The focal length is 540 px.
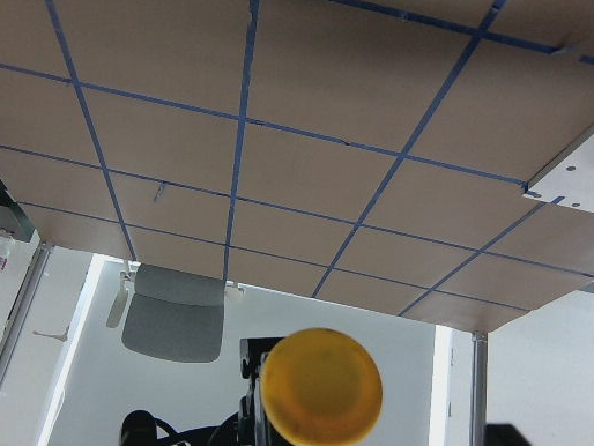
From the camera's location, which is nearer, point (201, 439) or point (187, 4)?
point (201, 439)

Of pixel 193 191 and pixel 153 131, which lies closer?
pixel 153 131

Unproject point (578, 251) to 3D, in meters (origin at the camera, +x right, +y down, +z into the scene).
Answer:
(0.505, 0.051, 0.983)

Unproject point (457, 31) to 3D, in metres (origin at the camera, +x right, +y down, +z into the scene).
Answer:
(0.169, -0.203, 0.585)

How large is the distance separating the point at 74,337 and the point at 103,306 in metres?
0.18

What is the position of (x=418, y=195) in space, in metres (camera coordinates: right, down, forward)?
(0.201, -0.044, 0.897)

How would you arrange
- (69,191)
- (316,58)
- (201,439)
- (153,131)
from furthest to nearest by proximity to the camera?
1. (69,191)
2. (153,131)
3. (316,58)
4. (201,439)

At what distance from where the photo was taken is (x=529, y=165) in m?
0.78

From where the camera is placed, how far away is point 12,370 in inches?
49.74

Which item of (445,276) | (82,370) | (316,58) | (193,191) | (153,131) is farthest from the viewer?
(82,370)

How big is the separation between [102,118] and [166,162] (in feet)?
0.44

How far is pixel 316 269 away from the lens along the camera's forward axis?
4.120 feet

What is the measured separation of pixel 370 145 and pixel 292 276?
59.2cm

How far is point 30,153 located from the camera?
96.1cm

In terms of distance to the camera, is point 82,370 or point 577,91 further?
point 82,370

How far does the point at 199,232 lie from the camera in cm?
116.5

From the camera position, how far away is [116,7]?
622 millimetres

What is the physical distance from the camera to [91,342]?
2339mm

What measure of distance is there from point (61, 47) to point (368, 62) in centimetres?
39.4

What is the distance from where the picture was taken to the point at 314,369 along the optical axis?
0.17m

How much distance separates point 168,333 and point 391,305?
3.887ft

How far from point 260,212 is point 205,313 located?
1.36 m

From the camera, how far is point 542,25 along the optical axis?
0.56 meters
